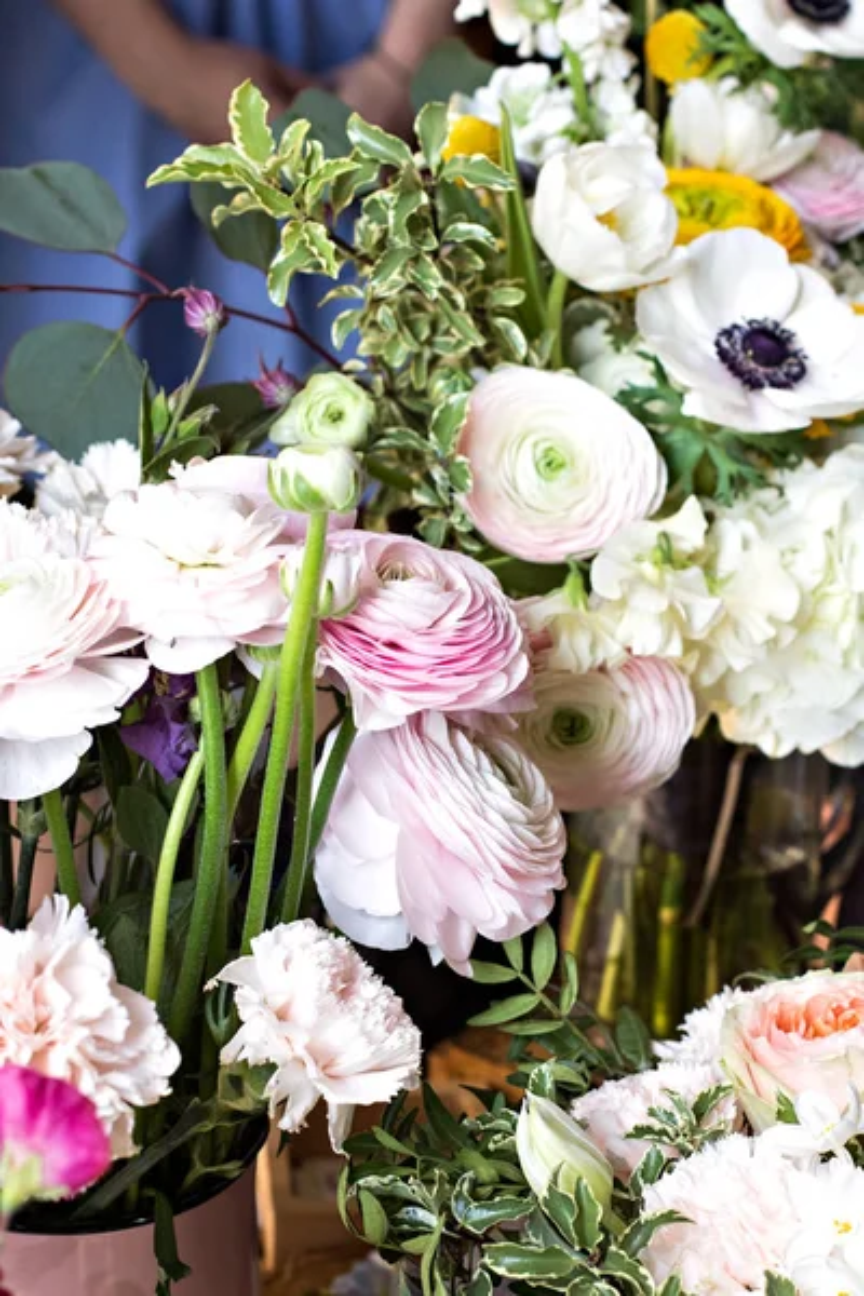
**Question:** Does the camera see the green stem at pixel <286, 724> from a shorter distance than the yellow ranunculus at pixel <733, 208>?
**Answer:** yep

**Question:** Let me know the depth of the surface at <785, 446>.
**Answer:** approximately 97.4 centimeters

**Question:** Along the viewing direction, how far away is the surface at <860, 731>?
**Answer:** approximately 102.5 centimeters

**Question:** I wonder if the surface at <273, 16> is further away from the camera than the surface at <813, 536>.
**Answer:** yep

